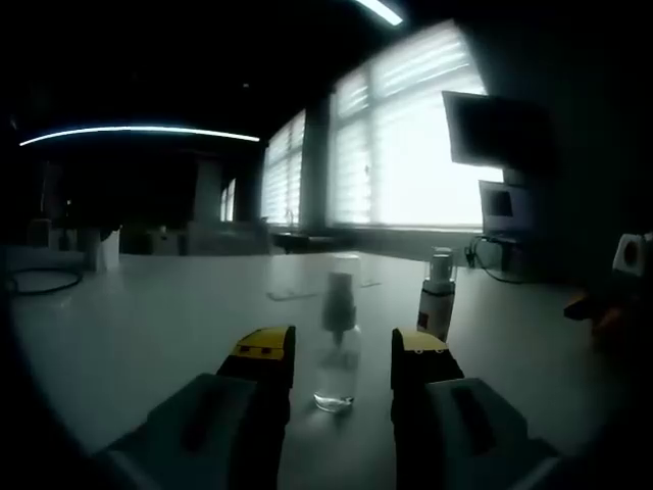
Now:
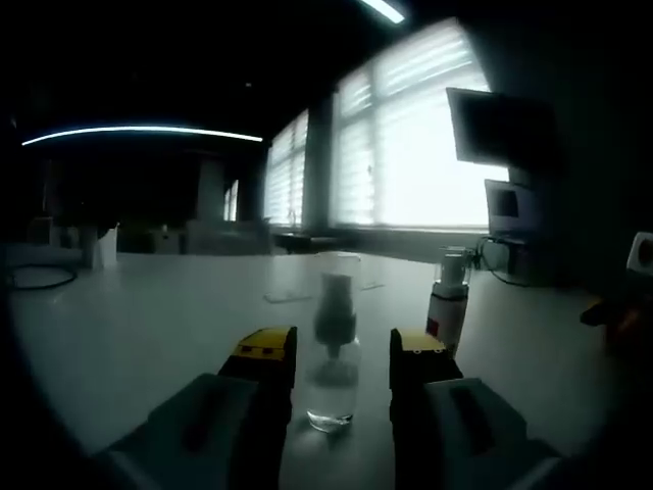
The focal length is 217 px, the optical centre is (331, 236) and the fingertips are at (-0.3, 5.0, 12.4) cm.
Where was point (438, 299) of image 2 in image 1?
[428, 295]
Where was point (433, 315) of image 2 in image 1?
[423, 309]
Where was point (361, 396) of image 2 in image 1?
[362, 383]
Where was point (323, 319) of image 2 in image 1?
[330, 310]
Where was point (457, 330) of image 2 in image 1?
[445, 322]
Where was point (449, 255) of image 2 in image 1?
[437, 255]
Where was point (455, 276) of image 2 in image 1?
[443, 273]
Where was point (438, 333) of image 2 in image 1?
[427, 325]
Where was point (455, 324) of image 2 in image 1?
[443, 316]
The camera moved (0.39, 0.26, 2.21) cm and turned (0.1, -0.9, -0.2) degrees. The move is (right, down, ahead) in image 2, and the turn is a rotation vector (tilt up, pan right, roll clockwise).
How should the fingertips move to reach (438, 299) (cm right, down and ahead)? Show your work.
Match in image 1: (428, 295)
Lens distortion: too large to triangulate
Depth ≈ 16.1 cm
Right of the camera ≈ 8.9 cm
Down from the camera ≈ 5.3 cm
Offset = (right, down, depth) - fingertips = (8.9, 5.3, 16.1) - (-0.3, 5.0, 12.4) = (9.2, 0.3, 3.7) cm
Between the fingers? no
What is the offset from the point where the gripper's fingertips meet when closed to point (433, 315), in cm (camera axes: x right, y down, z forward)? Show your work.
Match in image 1: (423, 309)
Lens distortion: too large to triangulate
Depth ≈ 16.3 cm
Right of the camera ≈ 8.7 cm
Down from the camera ≈ 6.8 cm
Offset = (right, down, depth) - fingertips = (8.7, 6.8, 16.3) - (-0.3, 5.0, 12.4) = (9.0, 1.8, 3.9) cm
Between the fingers? no
